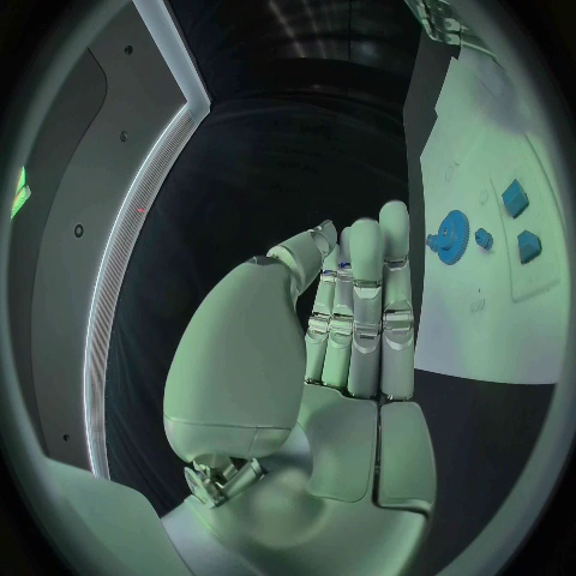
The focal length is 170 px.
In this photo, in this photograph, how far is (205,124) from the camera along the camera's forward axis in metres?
1.161

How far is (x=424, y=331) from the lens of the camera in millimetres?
193

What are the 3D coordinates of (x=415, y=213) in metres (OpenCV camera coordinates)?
(0.276, -0.130, 0.280)

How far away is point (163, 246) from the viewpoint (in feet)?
2.894

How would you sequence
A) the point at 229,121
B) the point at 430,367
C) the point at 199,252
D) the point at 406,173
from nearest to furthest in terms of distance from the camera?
the point at 430,367 → the point at 406,173 → the point at 199,252 → the point at 229,121

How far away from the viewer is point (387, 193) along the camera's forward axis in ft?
1.930

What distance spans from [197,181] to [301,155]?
73.0 cm

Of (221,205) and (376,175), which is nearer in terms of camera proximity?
(376,175)

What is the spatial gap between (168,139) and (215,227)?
4.096 ft

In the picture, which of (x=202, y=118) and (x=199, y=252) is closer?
(x=199, y=252)

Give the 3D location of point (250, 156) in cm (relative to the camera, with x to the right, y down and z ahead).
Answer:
(-24.2, -62.4, 83.7)

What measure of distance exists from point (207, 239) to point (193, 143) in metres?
1.026

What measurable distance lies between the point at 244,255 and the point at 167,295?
546 mm

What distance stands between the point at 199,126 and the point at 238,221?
1328 millimetres

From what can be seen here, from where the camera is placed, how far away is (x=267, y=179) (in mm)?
760

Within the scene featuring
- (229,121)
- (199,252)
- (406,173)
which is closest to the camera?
(406,173)

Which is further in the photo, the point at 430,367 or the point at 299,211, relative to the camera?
the point at 299,211

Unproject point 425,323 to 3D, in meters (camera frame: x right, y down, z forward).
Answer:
(0.206, 0.045, 0.194)

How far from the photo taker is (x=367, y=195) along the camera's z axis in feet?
1.998

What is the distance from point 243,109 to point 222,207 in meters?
0.887

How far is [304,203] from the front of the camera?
2.217 ft

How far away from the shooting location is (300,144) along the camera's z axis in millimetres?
762

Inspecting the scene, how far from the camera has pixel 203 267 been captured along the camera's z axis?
0.752m
